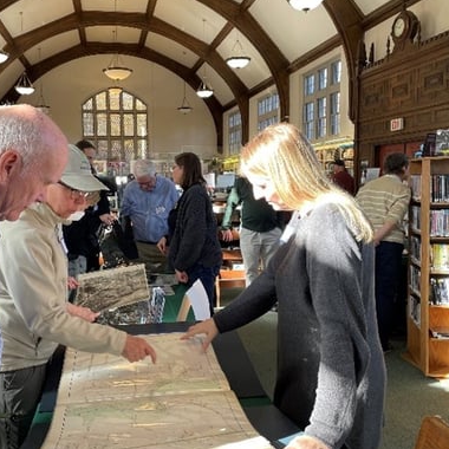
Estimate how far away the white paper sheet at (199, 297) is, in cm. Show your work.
Opposite edges: (194, 282), (207, 318)
Actual span ≈ 15.6 cm
Span in pixels = √((207 − 194)² + (318 − 282)²) = 38 px
Focal length ≈ 510 px
Distance = focal length × actual span ÷ span in pixels = 510 × 15.6 ÷ 38 = 209.4 cm
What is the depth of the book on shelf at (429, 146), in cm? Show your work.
Opposite edges: (430, 133), (428, 156)
Actual span ≈ 18.5 cm
Span in pixels = √((430 − 428)² + (156 − 133)²) = 23 px
Distance = focal length × actual span ÷ span in pixels = 510 × 18.5 ÷ 23 = 410.2 cm
